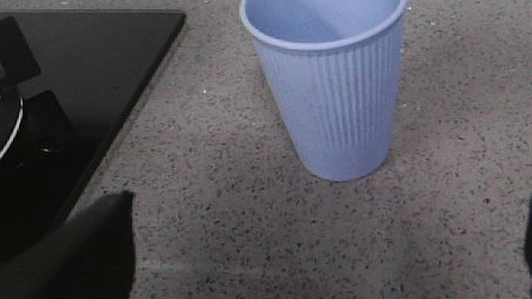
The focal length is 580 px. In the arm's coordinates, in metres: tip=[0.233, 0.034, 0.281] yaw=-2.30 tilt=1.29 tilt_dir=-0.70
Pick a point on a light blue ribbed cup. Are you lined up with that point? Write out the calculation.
Light blue ribbed cup: pixel (323, 17)
Spot straight below the gripper: below the picture
Error right in the picture ≈ -0.013 m
Error up in the picture ≈ 0.203 m
Picture right, in the arm's axes = (cos(yaw), sin(yaw)) = (cos(-2.30), sin(-2.30)) = (-0.666, -0.746)
Picture up, in the arm's axes = (-sin(yaw), cos(yaw)) = (0.746, -0.666)
Move = error right × picture right + error up × picture up = -0.013 × (-0.666, -0.746) + 0.203 × (0.746, -0.666) = (0.160, -0.126) m
New position = tip + move = (0.233, 0.034) + (0.160, -0.126) = (0.393, -0.092) m
Length of the move = √(0.160² + (-0.126)²) = 0.204 m
Lined up (within 0.02 m)? 0.204 ≥ 0.02, so no
